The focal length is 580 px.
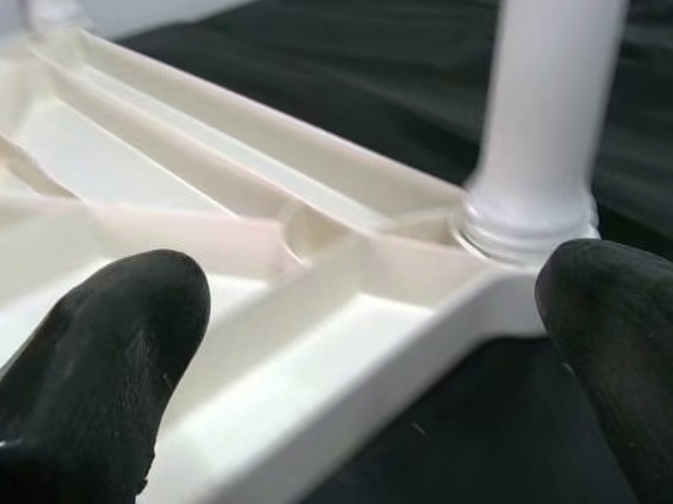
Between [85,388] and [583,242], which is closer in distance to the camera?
[85,388]

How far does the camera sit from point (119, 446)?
0.066m

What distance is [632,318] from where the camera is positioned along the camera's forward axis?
3.01 inches

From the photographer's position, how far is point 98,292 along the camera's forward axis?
0.076m

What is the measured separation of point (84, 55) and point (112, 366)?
0.462m

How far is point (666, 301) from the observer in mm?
72

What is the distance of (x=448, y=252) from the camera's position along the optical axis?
7.35 inches

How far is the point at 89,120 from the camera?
1.236 ft

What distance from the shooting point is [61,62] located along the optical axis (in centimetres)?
44.7

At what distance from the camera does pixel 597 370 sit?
0.085m

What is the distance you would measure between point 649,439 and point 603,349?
0.014 metres

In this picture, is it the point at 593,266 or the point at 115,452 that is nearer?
the point at 115,452

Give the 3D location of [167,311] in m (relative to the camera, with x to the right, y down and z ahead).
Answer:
(-0.025, 0.009, 0.085)

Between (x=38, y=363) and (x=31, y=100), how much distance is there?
1.341 feet

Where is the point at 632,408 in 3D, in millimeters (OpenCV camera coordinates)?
(39, 20, 76)

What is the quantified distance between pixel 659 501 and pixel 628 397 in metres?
0.013

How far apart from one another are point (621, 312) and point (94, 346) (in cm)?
6.9

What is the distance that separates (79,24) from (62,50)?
0.046 metres

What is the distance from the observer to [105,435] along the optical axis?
0.064m

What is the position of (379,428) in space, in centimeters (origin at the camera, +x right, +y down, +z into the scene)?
(1.3, 5.2, 16.9)
